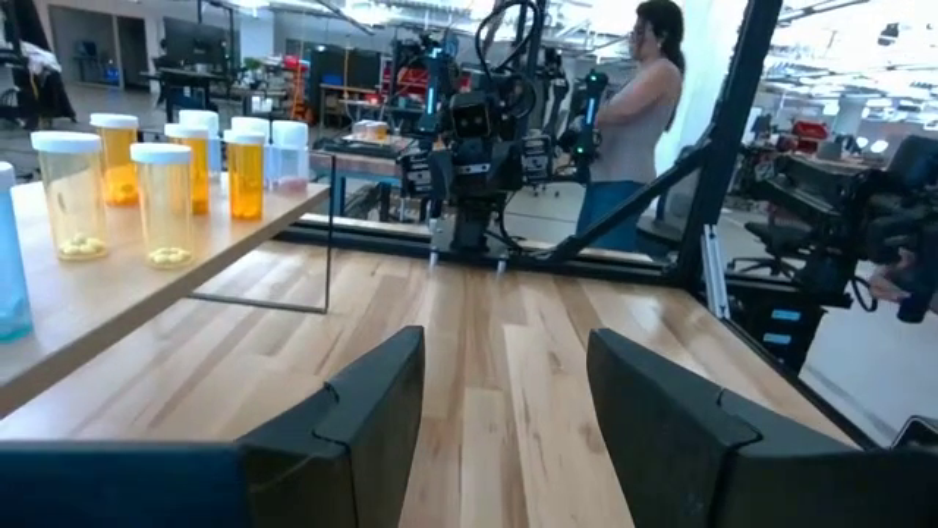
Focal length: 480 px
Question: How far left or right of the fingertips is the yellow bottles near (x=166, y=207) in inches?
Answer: left 6.5

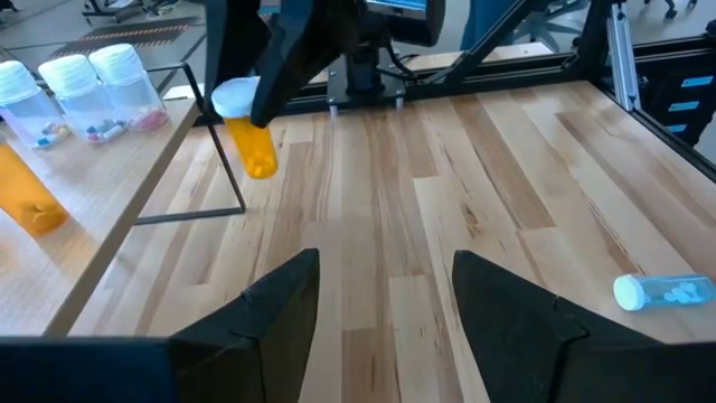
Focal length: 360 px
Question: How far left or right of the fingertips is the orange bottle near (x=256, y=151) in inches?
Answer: left 2.7

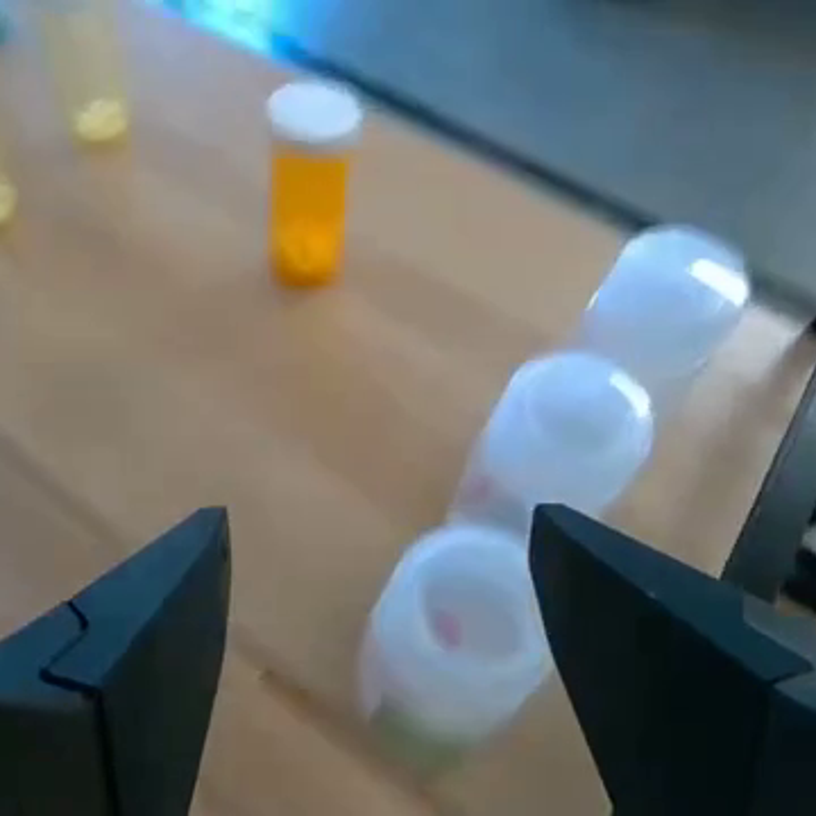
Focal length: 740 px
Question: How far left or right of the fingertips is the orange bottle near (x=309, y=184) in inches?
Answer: left 0.6

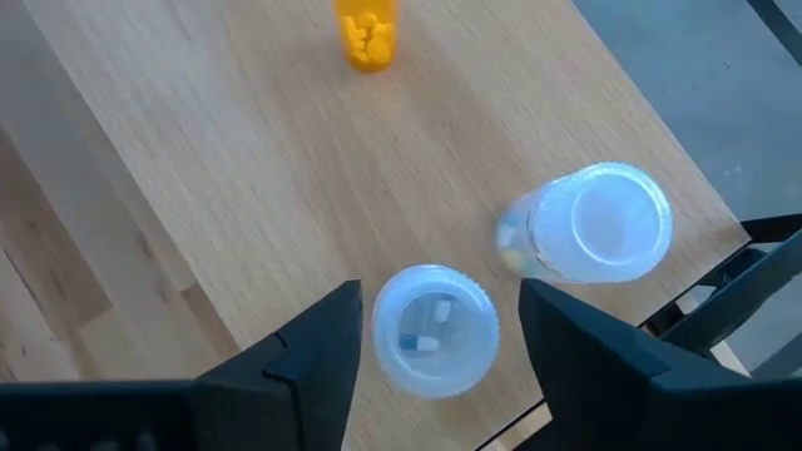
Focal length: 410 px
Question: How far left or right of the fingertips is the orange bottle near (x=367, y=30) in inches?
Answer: left 1.1

